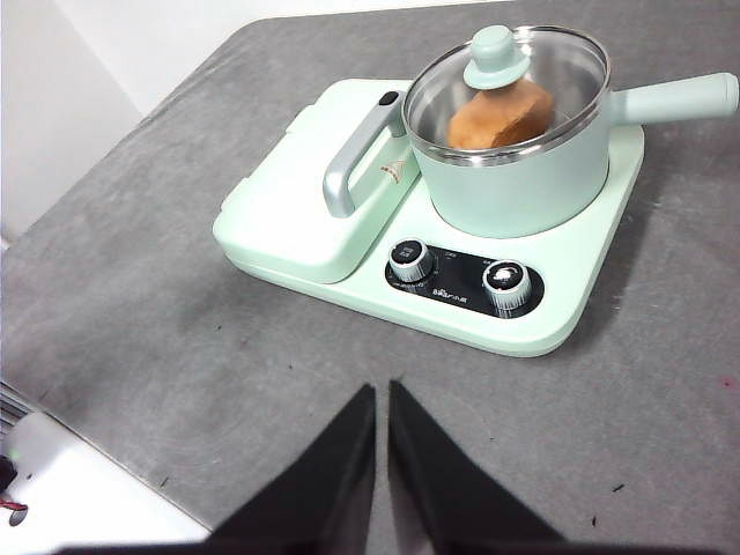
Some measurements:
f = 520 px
Which has more distance from the camera: the orange-brown potato near column 500, row 116 or pixel column 206, row 111? Pixel column 206, row 111
Of pixel column 335, row 72 and pixel column 390, row 253, which sits deeper in the scene? Pixel column 335, row 72
Camera distance of the lid near column 544, row 69? Roughly is fine. Around 16 in
Camera-to-small steamer near column 519, row 172 range? Roughly is fine. Around 15 in
What's the distance to pixel column 672, row 183 from the camera position? Roughly is fine. Around 19 in
Does pixel column 189, row 29 lie farther from the camera than pixel column 74, row 367? Yes
What's the distance to pixel column 154, row 170 from the camera position? Roughly is fine. Around 32 in
